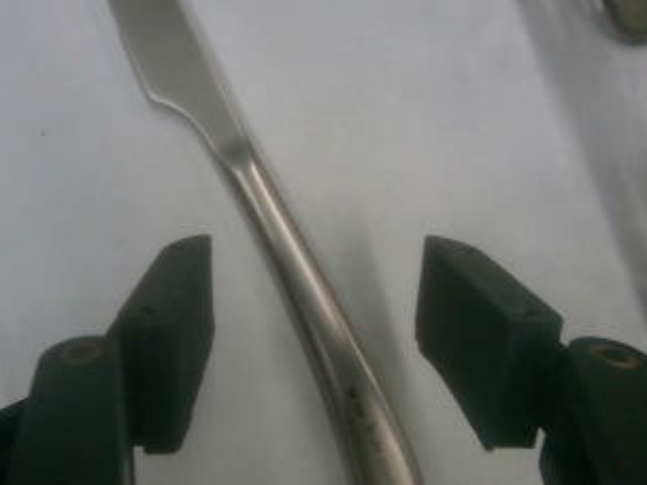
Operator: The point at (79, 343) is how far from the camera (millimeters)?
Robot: 65
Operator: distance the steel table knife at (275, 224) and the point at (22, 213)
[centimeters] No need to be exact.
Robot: 8
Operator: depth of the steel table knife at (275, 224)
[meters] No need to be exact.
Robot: 0.13
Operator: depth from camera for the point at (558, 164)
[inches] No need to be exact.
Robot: 6
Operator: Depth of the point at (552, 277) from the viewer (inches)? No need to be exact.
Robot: 5
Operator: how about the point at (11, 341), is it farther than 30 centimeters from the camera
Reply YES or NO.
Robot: NO
